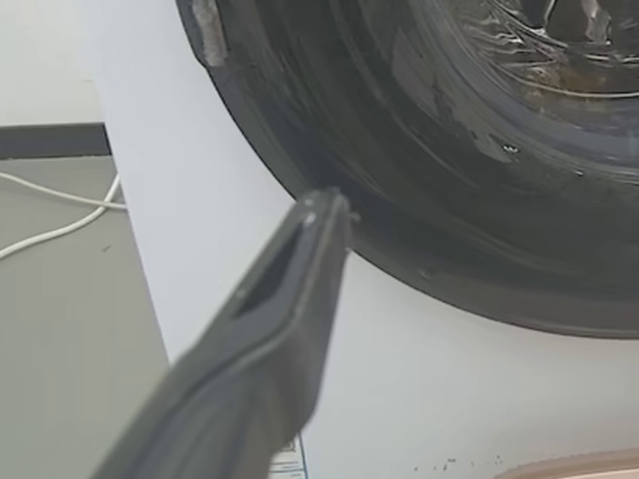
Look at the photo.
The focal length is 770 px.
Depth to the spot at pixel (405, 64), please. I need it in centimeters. Around 39.2 centimeters.
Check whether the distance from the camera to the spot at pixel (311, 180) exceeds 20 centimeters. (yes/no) Yes.
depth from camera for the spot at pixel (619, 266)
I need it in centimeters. Around 43.9 centimeters.
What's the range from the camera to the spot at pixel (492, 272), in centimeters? Around 44.6 centimeters.
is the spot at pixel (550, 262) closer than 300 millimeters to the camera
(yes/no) No.
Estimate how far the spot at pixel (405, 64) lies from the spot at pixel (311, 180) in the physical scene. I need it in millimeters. Around 78 millimeters.
